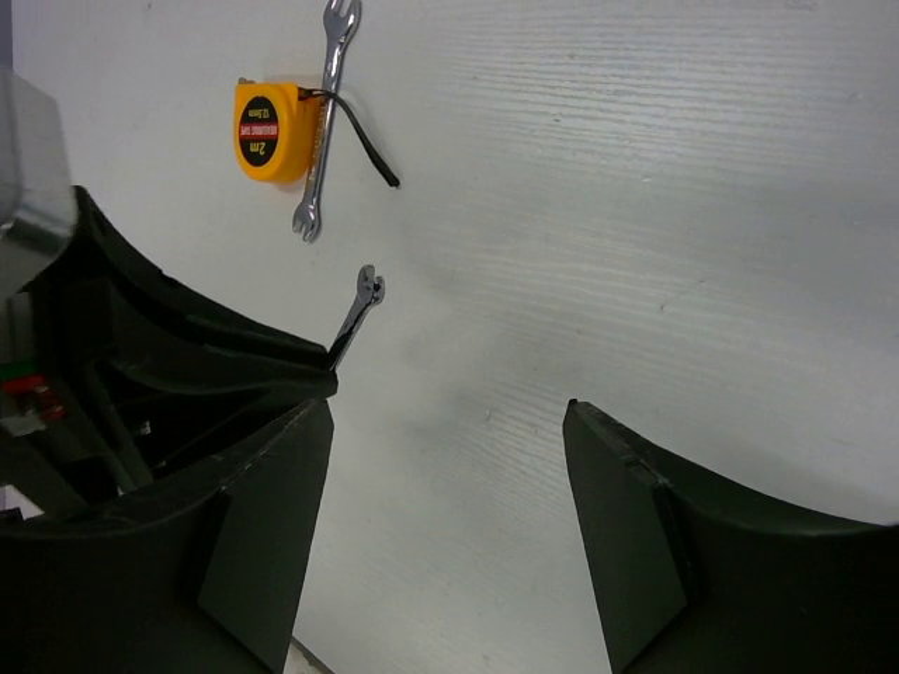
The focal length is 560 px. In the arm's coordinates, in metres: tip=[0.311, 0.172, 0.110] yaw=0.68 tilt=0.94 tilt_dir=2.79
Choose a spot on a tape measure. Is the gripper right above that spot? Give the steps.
Tape measure: at (270, 129)
Going straight down, the gripper lands at: (593, 364)
Gap right in the image: about -0.182 m
Gap up in the image: about 0.123 m
Image right, in the arm's axes = (cos(yaw), sin(yaw)) = (cos(0.68), sin(0.68)) = (0.778, 0.629)
Image up, in the arm's axes = (-sin(yaw), cos(yaw)) = (-0.629, 0.778)
Move = gap right * image right + gap up * image up = -0.182 * (0.778, 0.629) + 0.123 * (-0.629, 0.778) = (-0.219, -0.019) m
New position = tip + move = (0.311, 0.172) + (-0.219, -0.019) = (0.092, 0.153) m
Length of the move = sqrt((-0.219)^2 + (-0.019)^2) = 0.220 m
Lined up (within 0.02 m)? 0.220 >= 0.02, so no
